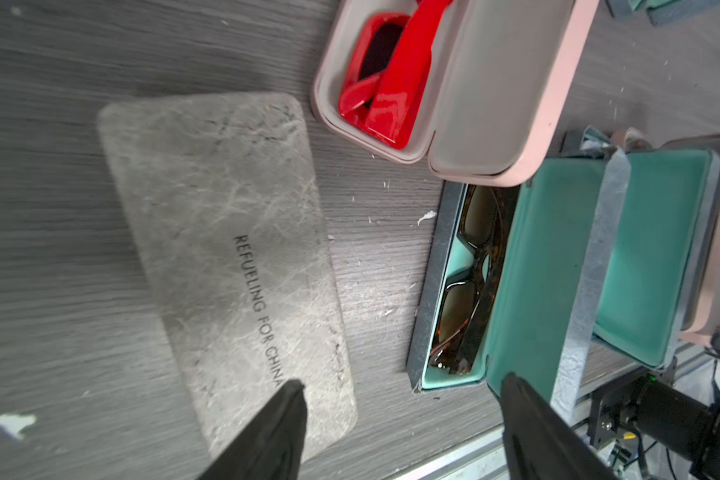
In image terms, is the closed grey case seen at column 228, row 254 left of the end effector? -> yes
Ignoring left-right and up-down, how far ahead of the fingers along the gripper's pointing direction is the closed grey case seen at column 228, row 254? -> approx. 0.035 m
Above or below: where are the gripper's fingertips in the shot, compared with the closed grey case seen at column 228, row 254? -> below
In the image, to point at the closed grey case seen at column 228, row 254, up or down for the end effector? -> up
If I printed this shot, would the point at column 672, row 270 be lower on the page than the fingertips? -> no
